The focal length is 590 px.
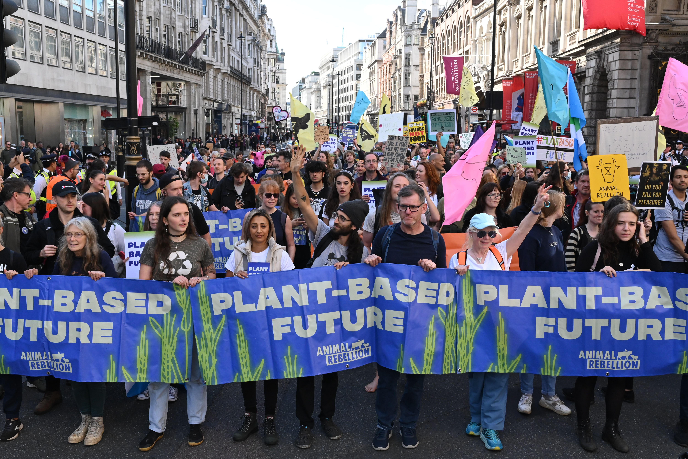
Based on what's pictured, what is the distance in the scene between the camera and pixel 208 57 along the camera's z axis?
58875 millimetres

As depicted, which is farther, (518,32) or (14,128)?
(518,32)

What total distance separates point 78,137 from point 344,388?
3670cm

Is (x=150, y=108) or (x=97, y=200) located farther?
(x=150, y=108)

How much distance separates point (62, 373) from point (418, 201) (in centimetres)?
298

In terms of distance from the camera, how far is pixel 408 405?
4324 millimetres

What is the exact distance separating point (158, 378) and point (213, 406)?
2.56ft

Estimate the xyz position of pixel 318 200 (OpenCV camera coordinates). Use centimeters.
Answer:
(-32, -37, 738)

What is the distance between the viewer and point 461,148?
14703 mm

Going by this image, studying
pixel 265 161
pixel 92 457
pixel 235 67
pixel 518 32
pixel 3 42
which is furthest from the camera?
pixel 235 67

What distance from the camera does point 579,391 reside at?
4418mm

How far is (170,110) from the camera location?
50.7 meters

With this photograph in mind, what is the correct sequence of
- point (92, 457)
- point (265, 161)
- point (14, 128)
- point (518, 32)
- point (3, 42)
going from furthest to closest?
point (518, 32) > point (14, 128) > point (265, 161) > point (3, 42) > point (92, 457)

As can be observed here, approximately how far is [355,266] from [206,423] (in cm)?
173

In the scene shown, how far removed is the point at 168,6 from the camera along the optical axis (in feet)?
154

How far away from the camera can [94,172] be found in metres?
6.71

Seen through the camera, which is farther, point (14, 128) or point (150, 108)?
point (150, 108)

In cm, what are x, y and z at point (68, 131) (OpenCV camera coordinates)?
(-1670, -594, 3569)

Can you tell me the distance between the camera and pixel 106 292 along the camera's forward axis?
448cm

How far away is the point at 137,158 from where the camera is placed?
9.80 meters

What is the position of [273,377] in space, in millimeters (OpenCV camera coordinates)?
(-525, 1106, 4414)

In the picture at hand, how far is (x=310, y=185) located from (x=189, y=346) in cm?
446

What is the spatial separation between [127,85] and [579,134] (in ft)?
22.8
